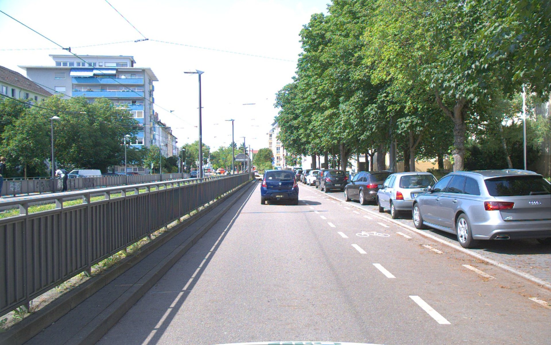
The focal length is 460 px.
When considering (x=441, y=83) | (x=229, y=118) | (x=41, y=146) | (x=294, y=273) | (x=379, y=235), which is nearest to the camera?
(x=294, y=273)

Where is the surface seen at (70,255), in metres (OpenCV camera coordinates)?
(-2.26, 0.88, 5.01)

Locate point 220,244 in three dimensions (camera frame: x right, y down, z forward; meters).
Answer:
(-1.25, 1.50, 9.74)

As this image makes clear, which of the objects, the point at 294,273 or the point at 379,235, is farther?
the point at 379,235

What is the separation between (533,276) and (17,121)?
50.6m

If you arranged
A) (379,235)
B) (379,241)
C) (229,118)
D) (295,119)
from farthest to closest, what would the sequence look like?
(295,119) → (229,118) → (379,235) → (379,241)

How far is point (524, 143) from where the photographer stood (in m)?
36.0

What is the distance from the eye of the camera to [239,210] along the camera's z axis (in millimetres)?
17370

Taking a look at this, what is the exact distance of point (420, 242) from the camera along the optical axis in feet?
33.1

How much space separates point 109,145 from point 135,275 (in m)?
66.6

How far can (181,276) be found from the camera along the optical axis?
6587 mm

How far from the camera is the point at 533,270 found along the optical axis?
7.08m

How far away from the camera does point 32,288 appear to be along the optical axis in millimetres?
4121

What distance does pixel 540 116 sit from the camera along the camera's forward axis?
42630mm

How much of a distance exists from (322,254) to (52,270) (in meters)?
4.99

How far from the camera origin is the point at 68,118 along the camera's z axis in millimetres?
56170

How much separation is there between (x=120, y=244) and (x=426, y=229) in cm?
804

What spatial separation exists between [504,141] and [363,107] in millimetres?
22173

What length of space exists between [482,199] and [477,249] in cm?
95

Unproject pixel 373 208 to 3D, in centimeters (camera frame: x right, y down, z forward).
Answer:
(371, 146, 1838)

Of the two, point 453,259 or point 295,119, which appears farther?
point 295,119

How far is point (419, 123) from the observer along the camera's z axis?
24471mm

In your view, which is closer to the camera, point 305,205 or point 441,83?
point 441,83
